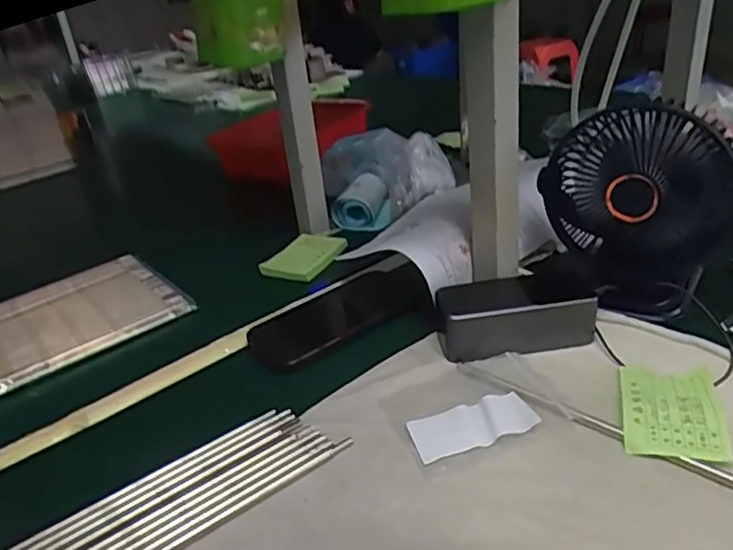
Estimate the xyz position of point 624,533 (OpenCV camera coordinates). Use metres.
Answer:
(0.153, 0.153, 0.364)

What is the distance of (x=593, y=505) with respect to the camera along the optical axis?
38.4 centimetres

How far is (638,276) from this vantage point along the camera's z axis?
0.538 m

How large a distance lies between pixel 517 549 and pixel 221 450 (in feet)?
0.730

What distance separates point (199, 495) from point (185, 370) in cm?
17.2

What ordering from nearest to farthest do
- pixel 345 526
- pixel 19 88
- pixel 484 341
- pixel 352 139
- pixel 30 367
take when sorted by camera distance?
pixel 345 526
pixel 484 341
pixel 30 367
pixel 352 139
pixel 19 88

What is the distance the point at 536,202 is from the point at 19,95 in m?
1.137

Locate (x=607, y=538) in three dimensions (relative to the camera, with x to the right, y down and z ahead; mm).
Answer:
(142, 156, 362)

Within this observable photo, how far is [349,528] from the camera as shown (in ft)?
1.293

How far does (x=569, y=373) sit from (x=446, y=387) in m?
0.102

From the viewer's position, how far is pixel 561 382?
0.491 meters

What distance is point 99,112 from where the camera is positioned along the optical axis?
2344mm

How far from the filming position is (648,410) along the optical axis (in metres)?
0.444

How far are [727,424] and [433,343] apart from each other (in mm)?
236

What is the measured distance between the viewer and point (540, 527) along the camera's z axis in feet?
1.228

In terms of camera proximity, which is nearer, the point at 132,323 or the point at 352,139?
the point at 132,323

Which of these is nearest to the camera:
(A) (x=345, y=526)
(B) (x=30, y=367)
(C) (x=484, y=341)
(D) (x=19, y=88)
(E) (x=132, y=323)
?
(A) (x=345, y=526)

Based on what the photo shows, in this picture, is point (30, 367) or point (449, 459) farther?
point (30, 367)

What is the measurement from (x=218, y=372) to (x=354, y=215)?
12.85 inches

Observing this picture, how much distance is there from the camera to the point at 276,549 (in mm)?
386

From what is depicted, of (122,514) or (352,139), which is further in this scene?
(352,139)

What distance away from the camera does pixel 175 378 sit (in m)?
0.566

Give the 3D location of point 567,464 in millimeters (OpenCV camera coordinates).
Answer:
(136, 128, 414)
